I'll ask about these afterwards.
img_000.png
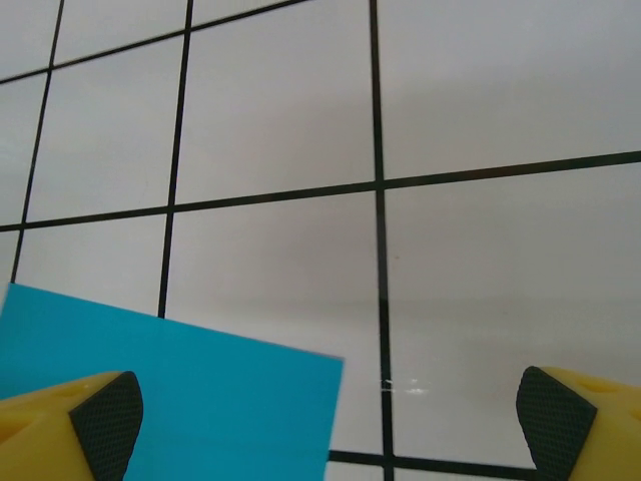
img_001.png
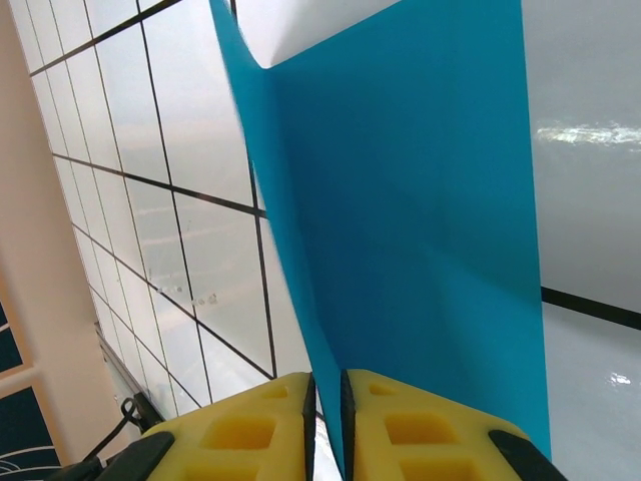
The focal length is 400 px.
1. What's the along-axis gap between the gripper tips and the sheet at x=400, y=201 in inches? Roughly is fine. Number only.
2
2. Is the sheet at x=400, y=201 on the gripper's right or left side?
right
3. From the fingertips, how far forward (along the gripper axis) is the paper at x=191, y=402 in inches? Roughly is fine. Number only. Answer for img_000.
2
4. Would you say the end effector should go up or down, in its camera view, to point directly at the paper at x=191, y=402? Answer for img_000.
down
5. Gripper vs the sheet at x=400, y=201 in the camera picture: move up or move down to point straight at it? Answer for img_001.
up
